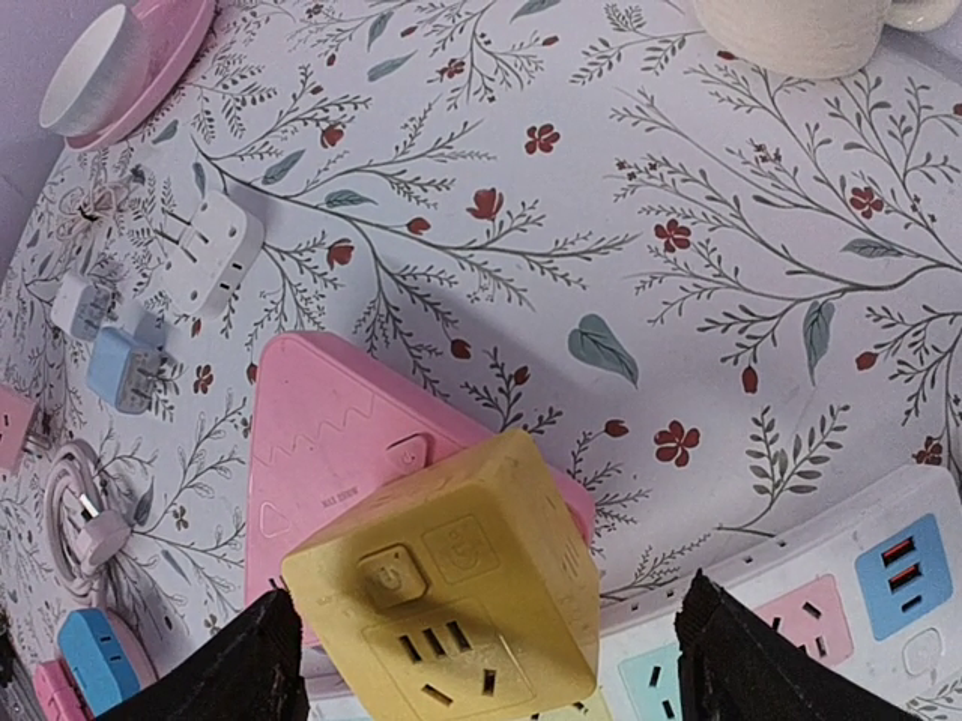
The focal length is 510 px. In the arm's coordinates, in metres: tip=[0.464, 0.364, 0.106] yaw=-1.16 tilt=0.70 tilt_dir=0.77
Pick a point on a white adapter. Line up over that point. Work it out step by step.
White adapter: at (215, 251)
Going straight down, the gripper lands at: (497, 612)
Offset right in the image ~ -0.171 m
Offset up in the image ~ 0.141 m
Image right, in the arm's axes = (cos(yaw), sin(yaw)) = (cos(-1.16), sin(-1.16)) = (0.399, -0.917)
Image up, in the arm's axes = (-sin(yaw), cos(yaw)) = (0.917, 0.399)
Move = offset right * image right + offset up * image up = -0.171 * (0.399, -0.917) + 0.141 * (0.917, 0.399) = (0.061, 0.213) m
New position = tip + move = (0.464, 0.364) + (0.061, 0.213) = (0.525, 0.577) m
Length of the move = sqrt(0.061**2 + 0.213**2) = 0.222 m
Lined up to begin with (within 0.02 m)? 0.222 >= 0.02, so no
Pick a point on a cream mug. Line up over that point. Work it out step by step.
Cream mug: at (803, 38)
Going straight down, the gripper lands at: (497, 612)
Offset right in the image ~ 0.124 m
Offset up in the image ~ 0.192 m
Image right, in the arm's axes = (cos(yaw), sin(yaw)) = (cos(-1.16), sin(-1.16)) = (0.399, -0.917)
Image up, in the arm's axes = (-sin(yaw), cos(yaw)) = (0.917, 0.399)
Move = offset right * image right + offset up * image up = 0.124 * (0.399, -0.917) + 0.192 * (0.917, 0.399) = (0.226, -0.037) m
New position = tip + move = (0.464, 0.364) + (0.226, -0.037) = (0.690, 0.327) m
Length of the move = sqrt(0.226**2 + (-0.037)**2) = 0.229 m
Lined up to begin with (within 0.02 m)? 0.229 >= 0.02, so no
